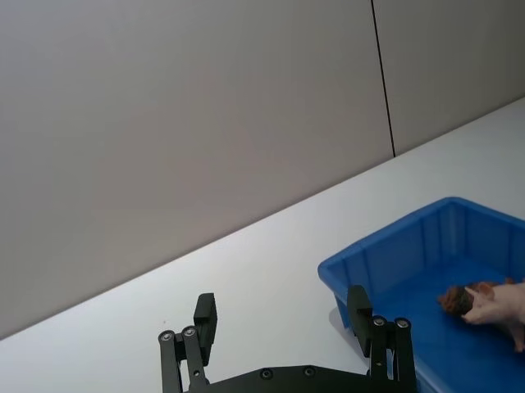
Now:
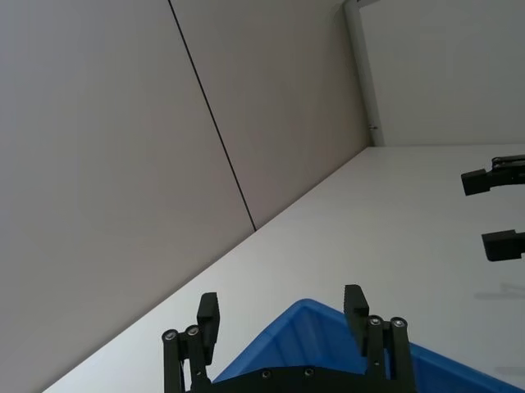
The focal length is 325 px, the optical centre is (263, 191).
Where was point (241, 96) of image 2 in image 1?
[408, 18]
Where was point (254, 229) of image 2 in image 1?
[393, 155]
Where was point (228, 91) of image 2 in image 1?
[396, 12]
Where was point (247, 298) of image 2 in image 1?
[384, 205]
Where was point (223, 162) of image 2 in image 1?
[378, 84]
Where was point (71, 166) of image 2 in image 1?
[258, 69]
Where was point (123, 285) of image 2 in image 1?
[279, 176]
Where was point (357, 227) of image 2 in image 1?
[512, 163]
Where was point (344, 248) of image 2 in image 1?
[493, 179]
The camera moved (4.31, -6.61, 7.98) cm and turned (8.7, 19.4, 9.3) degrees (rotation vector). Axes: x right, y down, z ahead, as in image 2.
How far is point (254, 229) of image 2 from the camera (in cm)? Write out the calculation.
Same point in image 1: (393, 155)
Lens distortion: small
Corrected for the turn = (393, 155) rotated by (-8.7, -19.4, -9.3) degrees = (273, 195)
Parallax in y = 195 - 229 = -34 px
Pixels from centre = 195 - 191 = 4 px
Depth = (focal length × move down - pixels from centre × move ahead) / parallax = (325 × (-6.61) - 4 × 7.98) / (-34) = (-2148.25 - 31.92) / (-34) = -2180.17 / (-34) = 64.1 cm
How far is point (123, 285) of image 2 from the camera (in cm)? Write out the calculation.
Same point in image 1: (279, 176)
Lens distortion: small
Corrected for the turn = (279, 176) rotated by (-8.7, -19.4, -9.3) degrees = (168, 233)
Parallax in y = 233 - 285 = -52 px
Pixels from centre = 233 - 191 = 42 px
Depth = (focal length × move down - pixels from centre × move ahead) / parallax = (325 × (-6.61) - 42 × 7.98) / (-52) = (-2148.25 - 335.16) / (-52) = -2483.41 / (-52) = 47.8 cm
